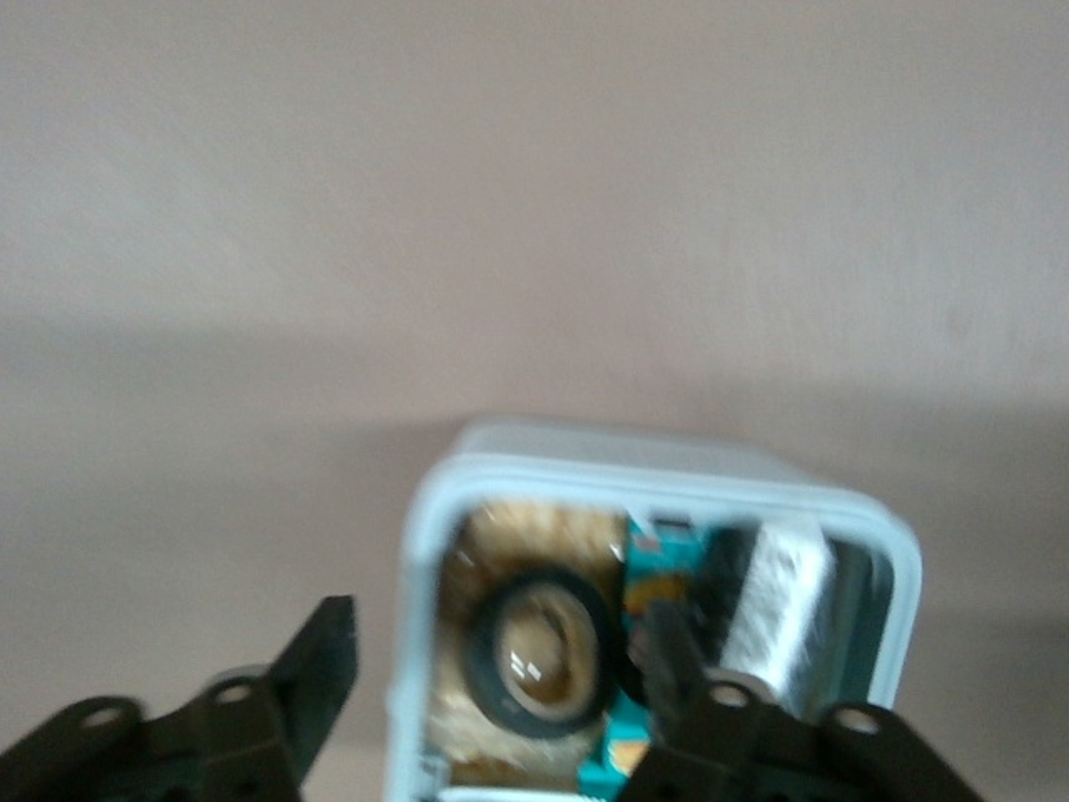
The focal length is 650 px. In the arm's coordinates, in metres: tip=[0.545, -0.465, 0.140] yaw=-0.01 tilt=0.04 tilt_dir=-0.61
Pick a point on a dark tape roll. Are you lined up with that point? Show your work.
Dark tape roll: pixel (540, 647)
Where the gripper would land: (502, 608)
Gap right in the picture ≈ 0.011 m
Gap up in the picture ≈ -0.013 m
Picture right, in the arm's axes = (cos(yaw), sin(yaw)) = (cos(-0.01), sin(-0.01)) = (1.000, -0.010)
Picture up, in the arm's axes = (-sin(yaw), cos(yaw)) = (0.010, 1.000)
Move = gap right × picture right + gap up × picture up = 0.011 × (1.000, -0.010) + (-0.013) × (0.010, 1.000) = (0.011, -0.013) m
Goal = tip + move = (0.545, -0.465) + (0.011, -0.013) = (0.556, -0.478) m
Distance to move = √(0.011² + (-0.013)²) = 0.017 m
Lined up (within 0.02 m)? 0.017 < 0.02, so yes
